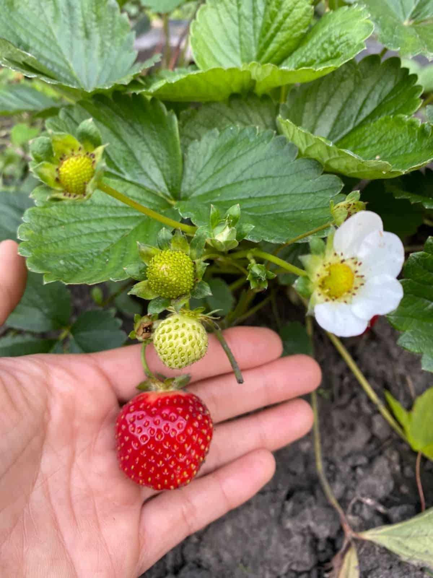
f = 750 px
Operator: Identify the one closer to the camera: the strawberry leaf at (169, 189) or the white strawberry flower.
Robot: the white strawberry flower
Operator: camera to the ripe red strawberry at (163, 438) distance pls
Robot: 0.281 m
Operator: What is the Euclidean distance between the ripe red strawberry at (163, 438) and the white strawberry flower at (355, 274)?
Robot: 0.096 m
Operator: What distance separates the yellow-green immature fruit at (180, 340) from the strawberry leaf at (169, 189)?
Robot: 0.081 m
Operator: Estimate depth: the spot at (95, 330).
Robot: 0.342 m
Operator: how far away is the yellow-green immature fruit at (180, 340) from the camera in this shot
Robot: 0.246 m
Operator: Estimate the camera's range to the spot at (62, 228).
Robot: 0.284 m
